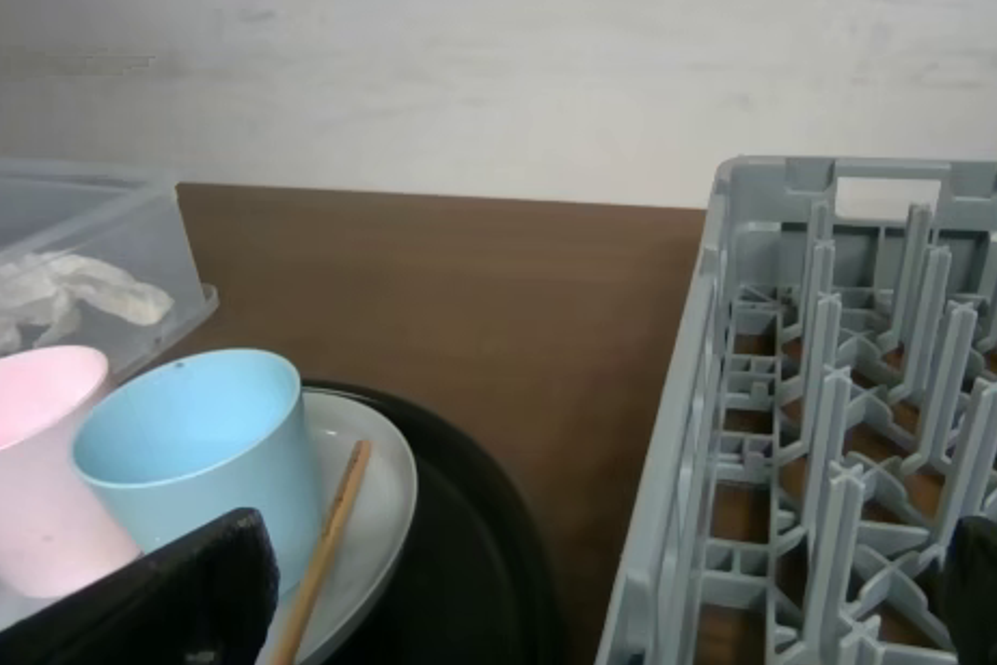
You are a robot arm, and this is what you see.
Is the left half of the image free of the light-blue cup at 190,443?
No

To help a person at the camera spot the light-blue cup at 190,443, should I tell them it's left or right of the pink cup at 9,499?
Right

